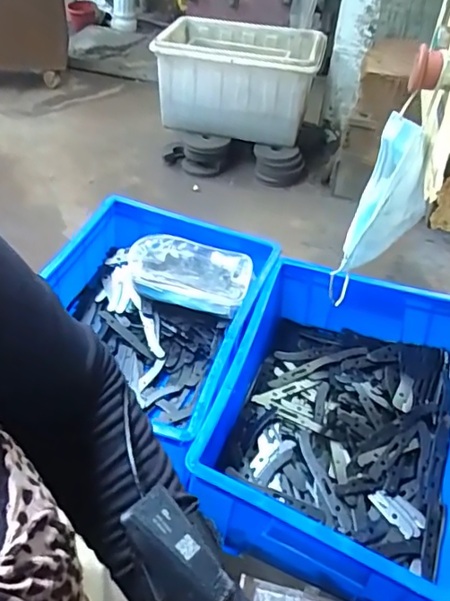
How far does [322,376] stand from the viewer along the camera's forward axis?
2.497ft

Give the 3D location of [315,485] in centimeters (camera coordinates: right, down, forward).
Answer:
(10.8, 22.1, 64.4)

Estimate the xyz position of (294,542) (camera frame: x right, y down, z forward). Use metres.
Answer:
(0.067, 0.233, 0.522)

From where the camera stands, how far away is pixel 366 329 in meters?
0.823

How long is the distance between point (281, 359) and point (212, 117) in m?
1.672

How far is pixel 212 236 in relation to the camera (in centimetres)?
87.3

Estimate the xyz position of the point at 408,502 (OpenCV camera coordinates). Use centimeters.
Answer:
(21.2, 23.3, 62.7)

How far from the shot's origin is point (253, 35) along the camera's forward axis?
2239mm

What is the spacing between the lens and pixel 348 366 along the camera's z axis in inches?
30.78

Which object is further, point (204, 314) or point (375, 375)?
point (204, 314)

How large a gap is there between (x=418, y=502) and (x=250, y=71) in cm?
182.3

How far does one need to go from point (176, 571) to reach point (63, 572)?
8.5 centimetres

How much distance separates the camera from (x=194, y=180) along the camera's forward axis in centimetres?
230.8

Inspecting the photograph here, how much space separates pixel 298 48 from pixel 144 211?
1603 millimetres

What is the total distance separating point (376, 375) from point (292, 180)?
169.8 cm

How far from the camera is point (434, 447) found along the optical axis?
67.6cm

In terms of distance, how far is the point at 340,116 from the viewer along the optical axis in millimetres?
2345

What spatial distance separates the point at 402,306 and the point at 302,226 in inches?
49.09

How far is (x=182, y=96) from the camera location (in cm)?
218.1

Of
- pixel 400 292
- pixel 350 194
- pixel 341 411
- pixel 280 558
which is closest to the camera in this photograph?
pixel 280 558

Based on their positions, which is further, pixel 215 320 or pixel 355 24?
pixel 355 24

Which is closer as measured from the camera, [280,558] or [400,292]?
[280,558]

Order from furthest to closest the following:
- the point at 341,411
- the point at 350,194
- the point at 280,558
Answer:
the point at 350,194
the point at 341,411
the point at 280,558
